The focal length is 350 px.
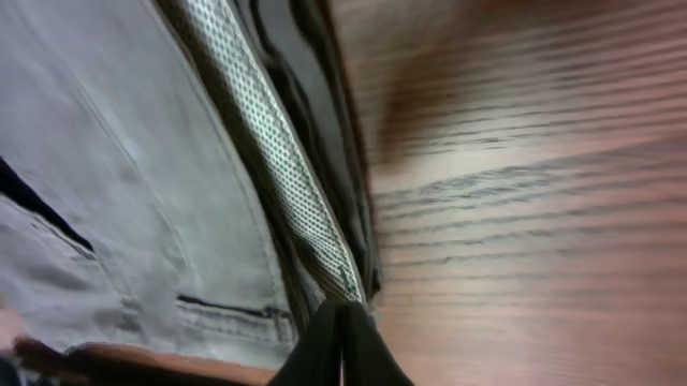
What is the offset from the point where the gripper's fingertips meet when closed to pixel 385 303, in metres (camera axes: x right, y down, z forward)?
(0.020, 0.015, 0.059)

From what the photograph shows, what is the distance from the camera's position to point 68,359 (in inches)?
13.95

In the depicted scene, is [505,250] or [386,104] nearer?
[386,104]

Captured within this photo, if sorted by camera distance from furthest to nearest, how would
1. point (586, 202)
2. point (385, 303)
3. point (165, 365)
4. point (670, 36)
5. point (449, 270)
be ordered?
point (165, 365) > point (385, 303) > point (449, 270) > point (586, 202) > point (670, 36)

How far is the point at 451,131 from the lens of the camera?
94mm

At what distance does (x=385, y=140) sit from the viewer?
0.102m

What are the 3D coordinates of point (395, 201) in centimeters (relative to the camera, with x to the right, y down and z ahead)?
(1.8, 0.3, 11.5)

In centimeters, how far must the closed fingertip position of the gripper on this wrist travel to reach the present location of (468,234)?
5.2

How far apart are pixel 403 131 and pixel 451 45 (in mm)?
26

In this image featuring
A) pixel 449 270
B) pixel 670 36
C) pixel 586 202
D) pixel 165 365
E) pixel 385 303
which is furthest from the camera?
pixel 165 365

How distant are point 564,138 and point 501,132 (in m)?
0.015

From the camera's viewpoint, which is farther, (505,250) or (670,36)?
(505,250)

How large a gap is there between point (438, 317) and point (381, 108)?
9.9 centimetres

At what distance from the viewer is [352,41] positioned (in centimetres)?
8.6

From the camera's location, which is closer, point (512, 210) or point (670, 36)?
point (670, 36)

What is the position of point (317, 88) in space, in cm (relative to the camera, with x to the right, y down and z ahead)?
(-0.6, -2.7, 9.2)

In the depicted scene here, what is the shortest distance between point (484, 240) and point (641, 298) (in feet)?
0.176

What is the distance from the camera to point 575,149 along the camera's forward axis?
0.088m

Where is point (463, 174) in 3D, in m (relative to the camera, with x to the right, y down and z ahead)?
(0.036, -0.005, 0.102)

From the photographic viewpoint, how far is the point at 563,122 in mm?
85

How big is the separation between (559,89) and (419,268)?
78 millimetres

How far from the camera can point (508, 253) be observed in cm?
11.6

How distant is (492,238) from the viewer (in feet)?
0.373

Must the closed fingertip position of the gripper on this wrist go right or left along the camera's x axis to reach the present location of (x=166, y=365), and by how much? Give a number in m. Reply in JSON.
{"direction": "left", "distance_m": 0.153}

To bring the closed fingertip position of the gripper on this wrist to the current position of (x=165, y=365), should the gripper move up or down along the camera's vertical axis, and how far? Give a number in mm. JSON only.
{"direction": "down", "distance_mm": 119}

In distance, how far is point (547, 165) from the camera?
9.3 centimetres

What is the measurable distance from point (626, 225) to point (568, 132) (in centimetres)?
3.6
